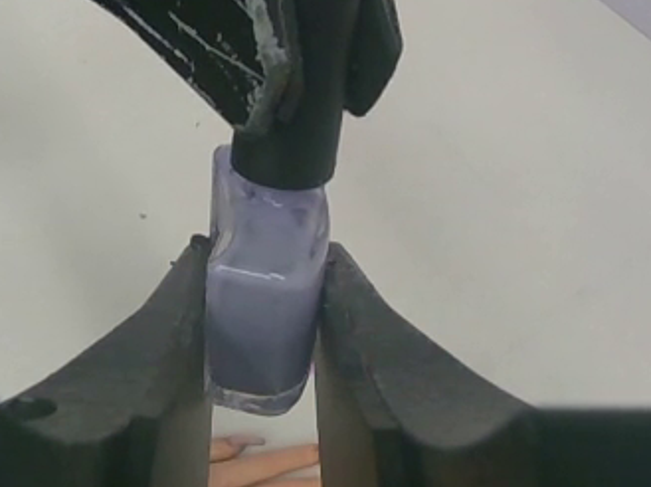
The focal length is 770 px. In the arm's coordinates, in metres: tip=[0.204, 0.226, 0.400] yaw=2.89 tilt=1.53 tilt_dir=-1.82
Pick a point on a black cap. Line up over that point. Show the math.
Black cap: pixel (291, 153)
Going straight down, the gripper lands at: (266, 262)
Gap right in the picture ~ 0.003 m
Gap up in the picture ~ -0.007 m, ignoring height (the point only appears above the landing spot because of the viewpoint)
Picture right, in the arm's axes = (cos(yaw), sin(yaw)) = (cos(2.89), sin(2.89)) = (-0.969, 0.249)
Picture up, in the arm's axes = (-sin(yaw), cos(yaw)) = (-0.249, -0.969)
Move = gap right * picture right + gap up * picture up = 0.003 * (-0.969, 0.249) + (-0.007) * (-0.249, -0.969) = (-0.001, 0.008) m
Goal = tip + move = (0.204, 0.226) + (-0.001, 0.008) = (0.203, 0.234) m
Distance to move = sqrt((-0.001)**2 + 0.008**2) = 0.008 m
Lined up before moving (within 0.02 m)? 0.008 < 0.02, so yes
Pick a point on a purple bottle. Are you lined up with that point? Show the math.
Purple bottle: pixel (268, 254)
Going straight down, the gripper lands at: (266, 262)
Gap right in the picture ~ 0.000 m
Gap up in the picture ~ -0.016 m
Picture right, in the arm's axes = (cos(yaw), sin(yaw)) = (cos(2.89), sin(2.89)) = (-0.969, 0.249)
Picture up, in the arm's axes = (-sin(yaw), cos(yaw)) = (-0.249, -0.969)
Move = gap right * picture right + gap up * picture up = 0.000 * (-0.969, 0.249) + (-0.016) * (-0.249, -0.969) = (0.004, 0.016) m
Goal = tip + move = (0.204, 0.226) + (0.004, 0.016) = (0.208, 0.242) m
Distance to move = sqrt(0.004**2 + 0.016**2) = 0.016 m
Lined up (within 0.02 m)? 0.016 < 0.02, so yes
